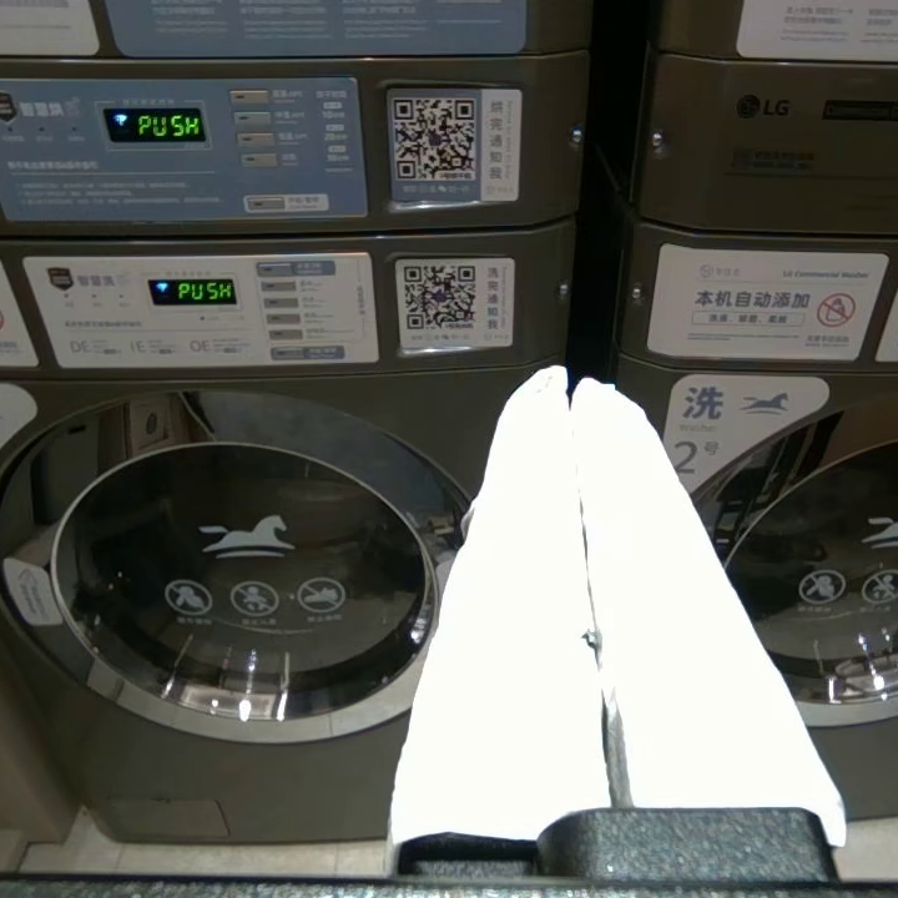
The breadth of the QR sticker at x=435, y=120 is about 0.062 meters.
